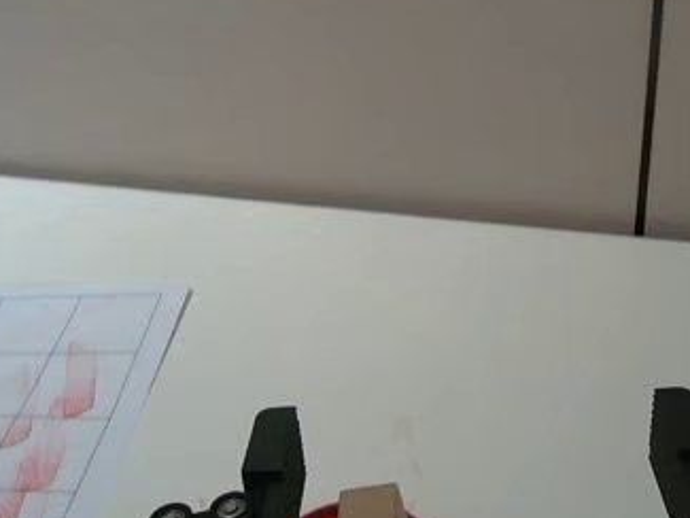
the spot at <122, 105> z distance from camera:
0.427 metres
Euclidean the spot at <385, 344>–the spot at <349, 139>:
0.106 metres
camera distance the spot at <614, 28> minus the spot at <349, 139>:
-0.070 metres
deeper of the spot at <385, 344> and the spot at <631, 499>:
the spot at <385, 344>
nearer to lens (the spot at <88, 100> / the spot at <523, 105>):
the spot at <523, 105>
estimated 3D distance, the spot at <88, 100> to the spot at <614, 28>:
0.259 metres
